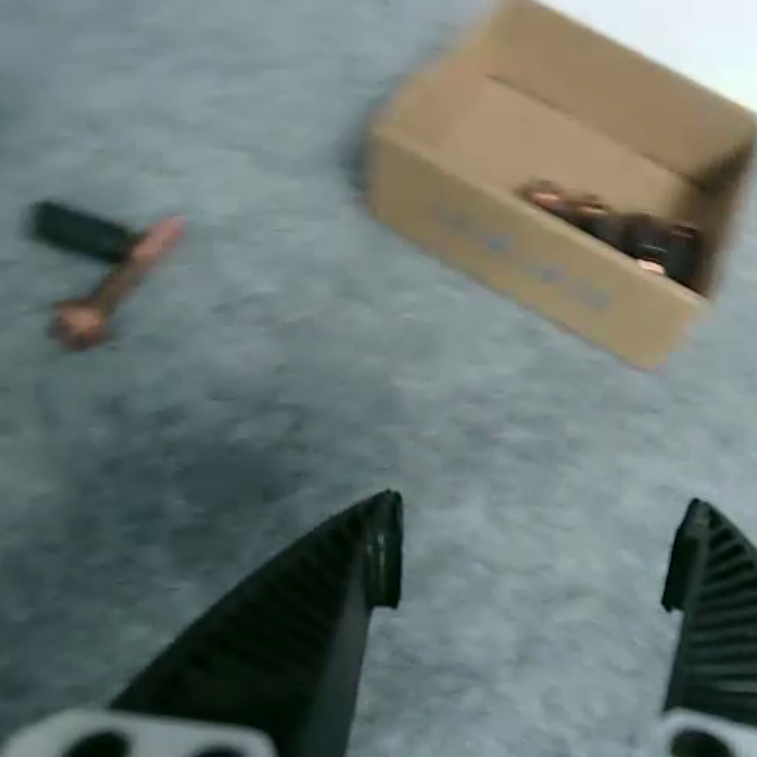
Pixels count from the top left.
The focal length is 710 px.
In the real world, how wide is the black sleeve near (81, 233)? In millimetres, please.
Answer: 17 mm
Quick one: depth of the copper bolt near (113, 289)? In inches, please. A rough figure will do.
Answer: 11 in
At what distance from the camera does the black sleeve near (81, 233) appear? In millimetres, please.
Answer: 273 mm
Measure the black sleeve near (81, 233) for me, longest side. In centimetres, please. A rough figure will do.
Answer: 4 cm
